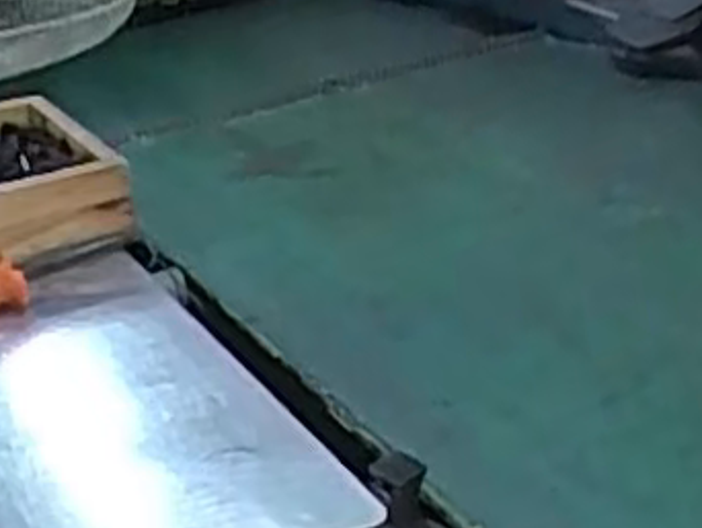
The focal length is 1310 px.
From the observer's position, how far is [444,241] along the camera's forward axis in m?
0.928

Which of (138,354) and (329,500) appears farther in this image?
(138,354)

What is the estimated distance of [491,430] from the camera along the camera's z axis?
71.0 centimetres

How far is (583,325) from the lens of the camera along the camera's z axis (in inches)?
30.36

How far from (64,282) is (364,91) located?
0.523m

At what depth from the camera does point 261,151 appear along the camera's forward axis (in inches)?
46.51

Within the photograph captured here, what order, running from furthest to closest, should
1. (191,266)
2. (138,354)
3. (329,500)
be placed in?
(191,266)
(138,354)
(329,500)

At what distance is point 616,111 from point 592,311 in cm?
37.8

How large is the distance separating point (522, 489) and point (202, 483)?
16.3 centimetres

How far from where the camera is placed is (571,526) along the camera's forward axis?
24.93 inches

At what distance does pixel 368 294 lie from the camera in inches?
33.76

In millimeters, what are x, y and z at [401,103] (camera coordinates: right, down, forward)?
(48, -153, 1262)

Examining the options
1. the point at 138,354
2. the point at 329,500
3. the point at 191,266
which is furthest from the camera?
the point at 191,266

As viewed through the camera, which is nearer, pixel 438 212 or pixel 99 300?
pixel 99 300

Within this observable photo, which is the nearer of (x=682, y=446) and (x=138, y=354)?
(x=682, y=446)

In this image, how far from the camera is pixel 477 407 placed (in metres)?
0.725

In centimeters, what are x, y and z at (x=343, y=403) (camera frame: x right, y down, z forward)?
(-0.4, 7.9, 73.6)

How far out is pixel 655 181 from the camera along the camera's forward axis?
0.991 m

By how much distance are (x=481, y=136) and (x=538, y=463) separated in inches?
20.19

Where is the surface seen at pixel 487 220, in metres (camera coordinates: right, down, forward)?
(0.099, -0.031, 0.954)

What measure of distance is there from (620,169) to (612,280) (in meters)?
0.192

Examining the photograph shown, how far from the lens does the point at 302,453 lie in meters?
0.670

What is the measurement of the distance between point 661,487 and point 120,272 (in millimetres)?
408
